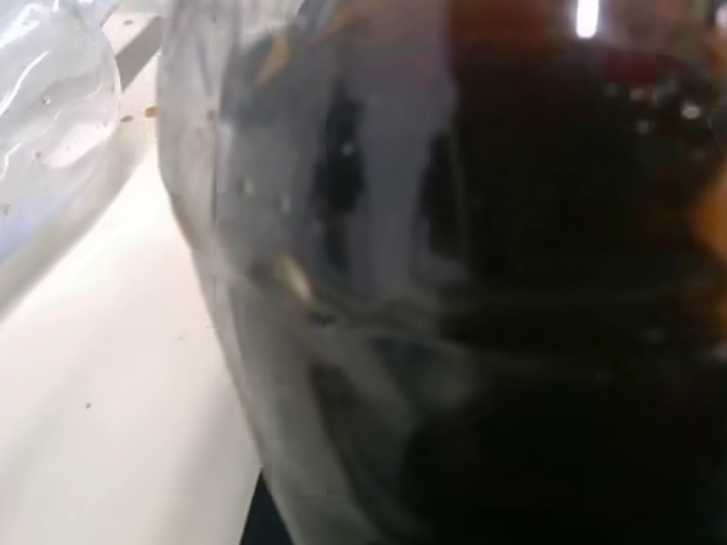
**how far away is the spot at pixel 38,270 from the camera in this shot
Options: 45 mm | 22 mm | 93 mm | 191 mm**
191 mm

**What's the range from the camera to the spot at pixel 38,229?
Options: 87 mm | 190 mm | 415 mm | 40 mm**
190 mm

**depth of the spot at pixel 171,363
Options: 166 mm | 313 mm**
166 mm

**How far is the spot at pixel 38,270 away from the spot at pixel 141,257?
Options: 126 mm | 59 mm | 28 mm**
28 mm

**Let me know the depth of the spot at pixel 107,368.
Options: 167 mm | 117 mm**
167 mm

**What distance is the spot at pixel 155,348 from the camera at?
Options: 170 mm | 82 mm**
170 mm

**Tell me how far into the scene the spot at pixel 55,284 sits, measured from the camera.
Options: 41 mm | 88 mm | 187 mm | 400 mm**
187 mm

